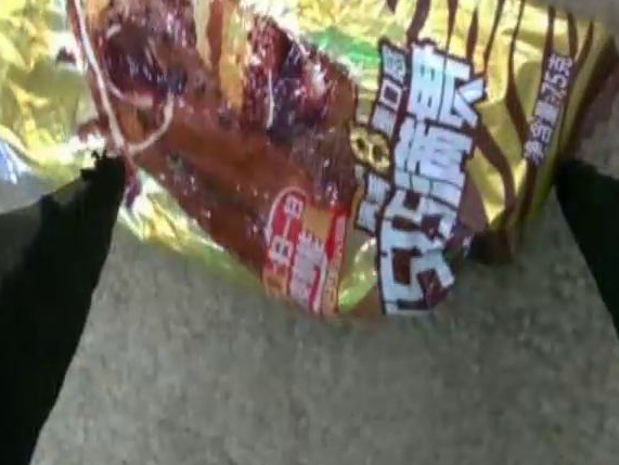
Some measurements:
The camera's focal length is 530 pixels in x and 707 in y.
(1) Which of the two, pixel (42, 320) or pixel (273, 370), is further from the camera?
Solution: pixel (273, 370)
(2) How far away from the viewer does pixel (29, 421) sit? Answer in mm.
Solution: 88 mm
(3) Is pixel (442, 352) less than 300 mm from the camera? Answer yes or no.
Solution: yes
(4) Camera-to-snack wrapper at (235, 112) range? Answer in mm.
Solution: 139 mm
(5) Find the depth of pixel (5, 168). Answer in mm.
Solution: 162 mm
(6) What's the distance from my viewpoint to pixel (301, 397)? Answer in mm.
Solution: 150 mm
(7) Estimate the distance from the camera to pixel (294, 318). Answer in mm.
Solution: 149 mm
(8) What is the Euclidean distance between pixel (273, 370) and pixel (301, 397)? Answer in mm.
Solution: 10 mm
